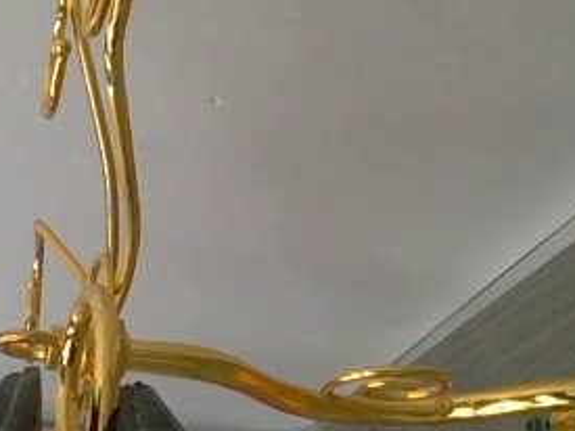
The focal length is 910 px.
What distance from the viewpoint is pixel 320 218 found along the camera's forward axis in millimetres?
580

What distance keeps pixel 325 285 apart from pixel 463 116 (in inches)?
7.40

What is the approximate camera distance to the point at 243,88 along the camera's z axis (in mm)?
474

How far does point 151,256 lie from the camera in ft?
1.981

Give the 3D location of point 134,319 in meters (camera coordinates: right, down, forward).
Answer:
(-0.116, 0.078, 0.678)

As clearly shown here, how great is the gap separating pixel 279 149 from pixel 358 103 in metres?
0.053

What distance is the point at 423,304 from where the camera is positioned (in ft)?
2.250

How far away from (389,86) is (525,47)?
2.50 inches

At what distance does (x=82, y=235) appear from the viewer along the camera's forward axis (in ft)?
1.882

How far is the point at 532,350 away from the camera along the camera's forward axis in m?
0.600

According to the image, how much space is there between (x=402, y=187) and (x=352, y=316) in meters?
0.168

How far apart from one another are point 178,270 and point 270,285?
68mm

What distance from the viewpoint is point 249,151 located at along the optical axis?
0.517m

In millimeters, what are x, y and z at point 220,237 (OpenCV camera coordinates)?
(-45, 15, 590)

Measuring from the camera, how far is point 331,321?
0.701m

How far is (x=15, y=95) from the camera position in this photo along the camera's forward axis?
1.503 ft

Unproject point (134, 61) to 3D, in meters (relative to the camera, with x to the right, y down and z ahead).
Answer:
(-0.075, -0.075, 0.446)
